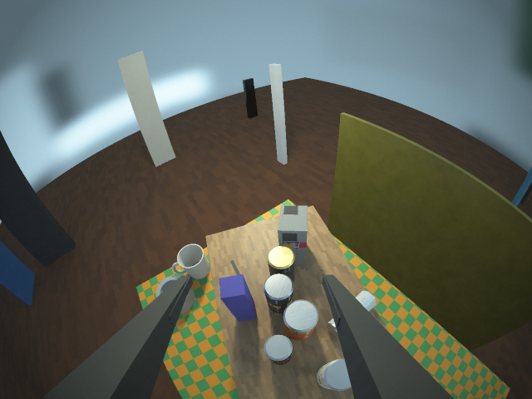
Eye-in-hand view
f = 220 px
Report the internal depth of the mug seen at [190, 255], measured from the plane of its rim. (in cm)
Approx. 8 cm
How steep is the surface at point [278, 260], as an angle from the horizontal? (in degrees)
Approx. 0 deg
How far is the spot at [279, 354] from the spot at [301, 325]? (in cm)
Approx. 8 cm
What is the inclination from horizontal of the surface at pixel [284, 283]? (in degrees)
Approx. 0 deg
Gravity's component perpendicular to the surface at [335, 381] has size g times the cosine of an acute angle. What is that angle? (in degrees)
Approx. 0 deg
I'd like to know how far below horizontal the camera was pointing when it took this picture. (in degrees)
Approx. 43 deg
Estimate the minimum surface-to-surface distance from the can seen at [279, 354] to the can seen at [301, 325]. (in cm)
Approx. 2 cm
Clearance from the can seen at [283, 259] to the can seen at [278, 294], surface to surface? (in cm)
Approx. 1 cm
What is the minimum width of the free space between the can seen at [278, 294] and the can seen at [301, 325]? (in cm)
Approx. 1 cm
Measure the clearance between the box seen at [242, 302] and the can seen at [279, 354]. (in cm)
Approx. 9 cm
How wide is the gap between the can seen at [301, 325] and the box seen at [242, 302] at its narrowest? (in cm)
Approx. 7 cm
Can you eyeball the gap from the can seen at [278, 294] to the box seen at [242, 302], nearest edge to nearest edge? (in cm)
Approx. 3 cm
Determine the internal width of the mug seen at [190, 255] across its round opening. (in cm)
Approx. 8 cm
